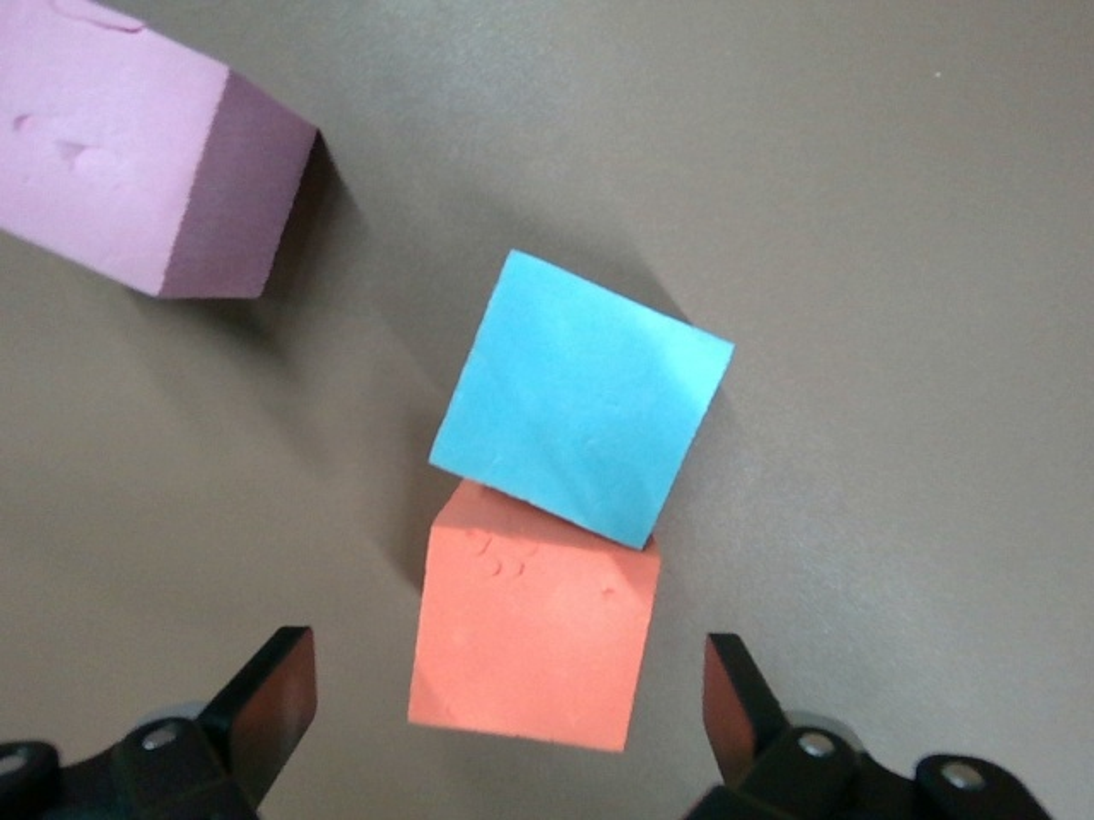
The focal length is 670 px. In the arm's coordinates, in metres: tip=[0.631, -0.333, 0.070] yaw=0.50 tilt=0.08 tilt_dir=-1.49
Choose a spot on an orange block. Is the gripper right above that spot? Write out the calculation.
Orange block: at (537, 607)
Going straight down, the gripper lands at: (516, 636)
Gap right in the image ≈ 0.006 m
Gap up in the image ≈ 0.009 m
Image right, in the arm's axes = (cos(yaw), sin(yaw)) = (cos(0.50), sin(0.50)) = (0.878, 0.479)
Image up, in the arm's axes = (-sin(yaw), cos(yaw)) = (-0.479, 0.878)
Move = gap right × image right + gap up × image up = 0.006 × (0.878, 0.479) + 0.009 × (-0.479, 0.878) = (0.001, 0.011) m
Target = tip + move = (0.631, -0.333) + (0.001, 0.011) = (0.632, -0.322) m
Distance to move = √(0.001² + 0.011²) = 0.011 m
Lined up (within 0.02 m)? 0.011 < 0.02, so yes
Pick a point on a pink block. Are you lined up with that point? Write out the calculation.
Pink block: at (149, 166)
Going straight down, the gripper lands at: (516, 636)
Gap right in the image ≈ -0.088 m
Gap up in the image ≈ 0.124 m
Image right, in the arm's axes = (cos(yaw), sin(yaw)) = (cos(0.50), sin(0.50)) = (0.878, 0.479)
Image up, in the arm's axes = (-sin(yaw), cos(yaw)) = (-0.479, 0.878)
Move = gap right × image right + gap up × image up = -0.088 × (0.878, 0.479) + 0.124 × (-0.479, 0.878) = (-0.137, 0.067) m
Target = tip + move = (0.631, -0.333) + (-0.137, 0.067) = (0.494, -0.266) m
Distance to move = √((-0.137)² + 0.067²) = 0.153 m
Lined up (within 0.02 m)? 0.153 ≥ 0.02, so no
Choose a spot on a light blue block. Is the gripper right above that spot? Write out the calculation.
Light blue block: at (583, 397)
Going straight down, the gripper lands at: (516, 636)
Gap right in the image ≈ 0.019 m
Gap up in the image ≈ 0.066 m
Image right, in the arm's axes = (cos(yaw), sin(yaw)) = (cos(0.50), sin(0.50)) = (0.878, 0.479)
Image up, in the arm's axes = (-sin(yaw), cos(yaw)) = (-0.479, 0.878)
Move = gap right × image right + gap up × image up = 0.019 × (0.878, 0.479) + 0.066 × (-0.479, 0.878) = (-0.015, 0.067) m
Target = tip + move = (0.631, -0.333) + (-0.015, 0.067) = (0.616, -0.266) m
Distance to move = √((-0.015)² + 0.067²) = 0.069 m
Lined up (within 0.02 m)? 0.069 ≥ 0.02, so no
